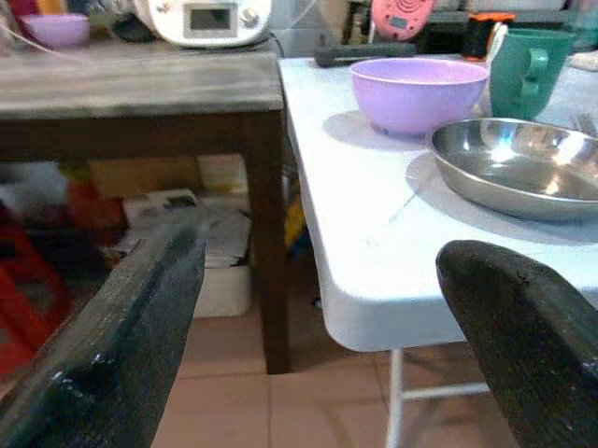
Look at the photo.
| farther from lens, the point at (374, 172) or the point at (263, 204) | The point at (263, 204) |
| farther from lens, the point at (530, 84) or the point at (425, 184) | The point at (530, 84) |
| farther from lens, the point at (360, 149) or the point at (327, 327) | The point at (360, 149) |
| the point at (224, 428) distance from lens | 84.9 centimeters |
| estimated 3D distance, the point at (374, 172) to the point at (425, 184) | 4.6 centimeters |
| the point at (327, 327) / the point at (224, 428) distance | 75.3 centimeters |
